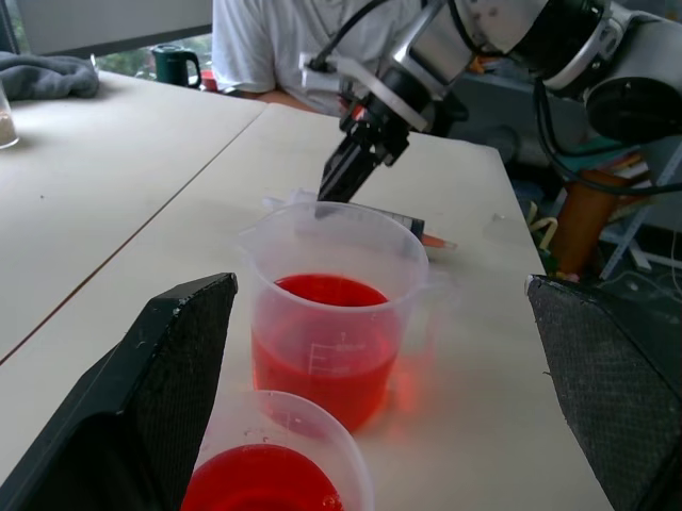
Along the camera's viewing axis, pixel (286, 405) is 167 mm out.
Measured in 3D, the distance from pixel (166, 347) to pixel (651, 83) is 340 mm.
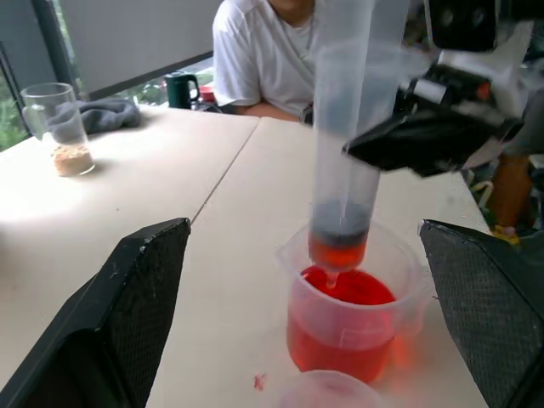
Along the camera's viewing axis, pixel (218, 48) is 917 mm out.
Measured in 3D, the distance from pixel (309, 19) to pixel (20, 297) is 906 mm.
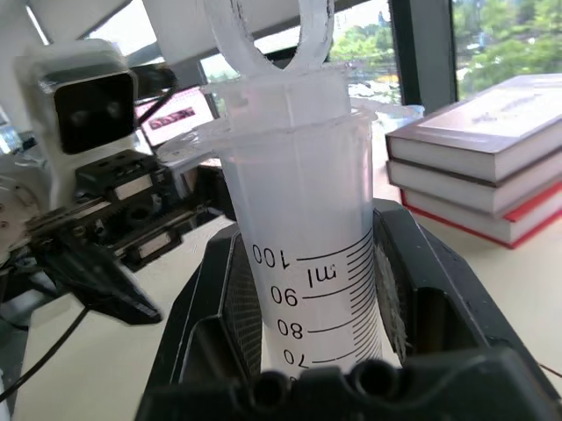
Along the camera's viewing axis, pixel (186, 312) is 65 mm out.
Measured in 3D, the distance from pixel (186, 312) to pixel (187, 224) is 136 mm.
